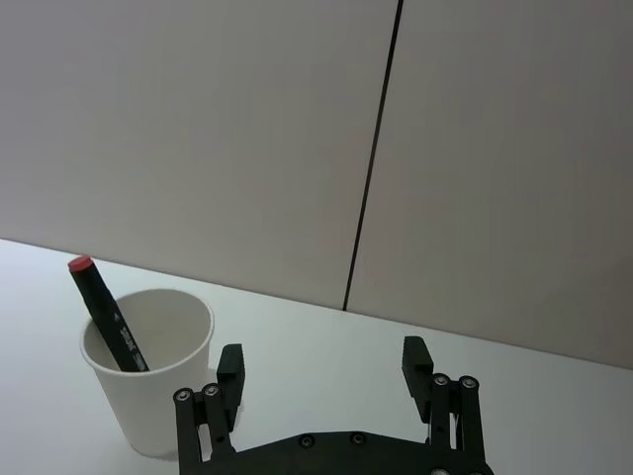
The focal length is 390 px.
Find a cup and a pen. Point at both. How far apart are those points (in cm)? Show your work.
Cup: at (162, 396), depth: about 26.0 cm
Pen: at (103, 312), depth: about 27.0 cm
Difference in the image plane: about 7.1 cm
Depth difference = 27.0 - 26.0 = 1.0 cm
Distance = sqrt(difference in the image plane^2 + depth difference^2) = sqrt(7.1^2 + 1.0^2) = 7.2 cm
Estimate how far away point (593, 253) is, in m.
0.38
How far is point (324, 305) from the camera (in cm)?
48.6
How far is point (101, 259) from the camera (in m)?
0.52
